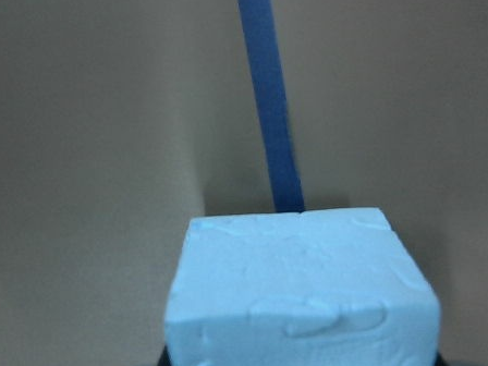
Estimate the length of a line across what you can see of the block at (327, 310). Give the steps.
Actual size ≈ 6.3 cm
Edge pixels: (166, 310), (438, 310)
Size in pixels = 438 − 166 = 272 px
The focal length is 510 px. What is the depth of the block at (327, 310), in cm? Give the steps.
Depth = focal length × actual size ÷ size in pixels = 510 × 6.3 ÷ 272 = 11.8 cm
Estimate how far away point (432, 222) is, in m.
0.174
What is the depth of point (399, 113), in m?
0.167
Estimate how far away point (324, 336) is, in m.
0.119
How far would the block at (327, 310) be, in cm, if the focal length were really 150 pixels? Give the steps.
Depth = focal length × actual size ÷ size in pixels = 150 × 6.3 ÷ 272 = 3.5 cm
